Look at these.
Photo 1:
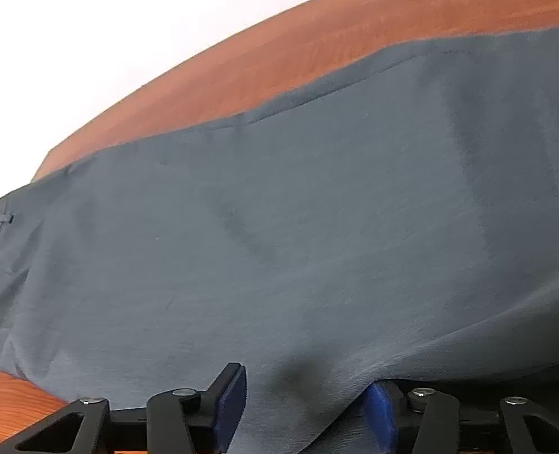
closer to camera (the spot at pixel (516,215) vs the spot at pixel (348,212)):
the spot at pixel (516,215)
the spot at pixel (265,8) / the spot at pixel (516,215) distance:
512 mm
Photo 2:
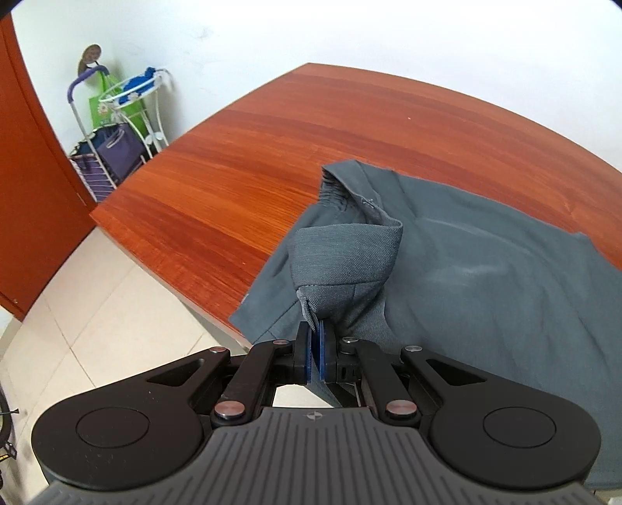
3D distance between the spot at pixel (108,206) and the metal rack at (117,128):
1123 mm
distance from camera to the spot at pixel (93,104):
1086 mm
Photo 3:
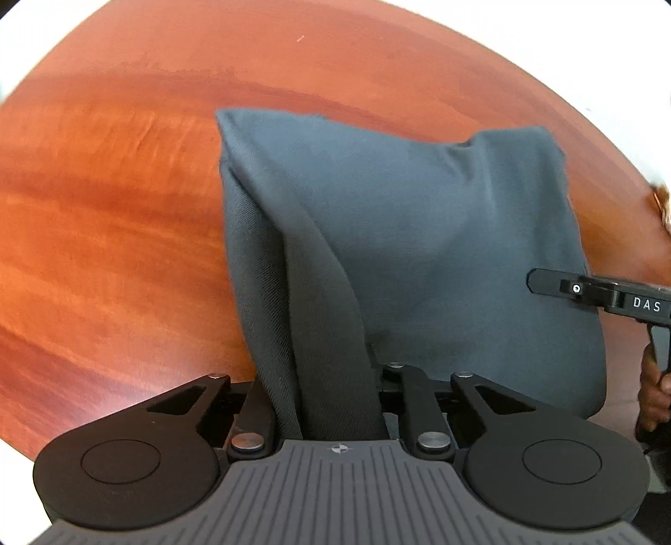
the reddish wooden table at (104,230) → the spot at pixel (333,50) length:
270 mm
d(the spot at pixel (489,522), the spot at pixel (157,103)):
290 mm
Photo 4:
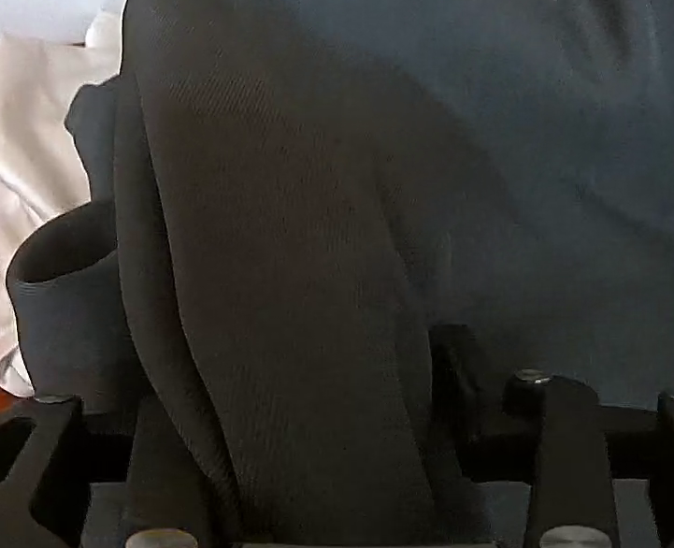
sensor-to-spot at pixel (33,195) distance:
264 mm
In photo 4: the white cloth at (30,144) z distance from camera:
278 mm
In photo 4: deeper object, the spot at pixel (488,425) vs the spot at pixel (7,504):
the spot at pixel (488,425)
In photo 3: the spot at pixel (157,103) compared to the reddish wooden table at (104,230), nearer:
the reddish wooden table at (104,230)
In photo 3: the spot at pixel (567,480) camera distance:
38 mm
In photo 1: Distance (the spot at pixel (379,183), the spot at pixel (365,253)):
40 mm
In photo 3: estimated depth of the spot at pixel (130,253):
156 mm
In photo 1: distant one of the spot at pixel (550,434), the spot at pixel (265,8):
the spot at pixel (265,8)
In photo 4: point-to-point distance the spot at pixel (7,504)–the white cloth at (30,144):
244 mm
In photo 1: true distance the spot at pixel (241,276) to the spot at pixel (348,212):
60 mm
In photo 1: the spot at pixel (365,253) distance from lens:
176 mm
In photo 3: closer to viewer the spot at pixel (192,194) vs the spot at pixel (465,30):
the spot at pixel (192,194)
